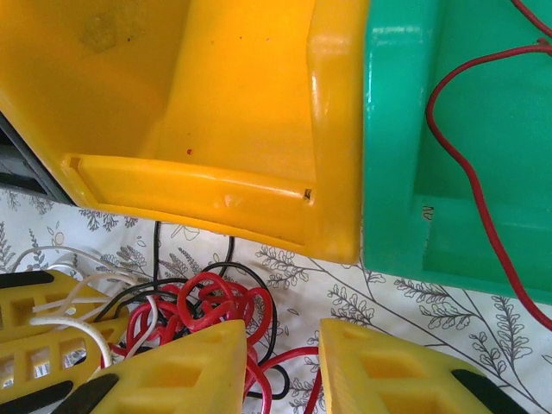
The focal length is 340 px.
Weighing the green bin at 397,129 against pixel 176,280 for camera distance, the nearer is the green bin at 397,129.
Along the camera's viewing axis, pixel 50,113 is 117 mm out.
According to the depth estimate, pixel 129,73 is 144 mm from the camera.
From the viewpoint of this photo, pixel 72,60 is 121 mm away.
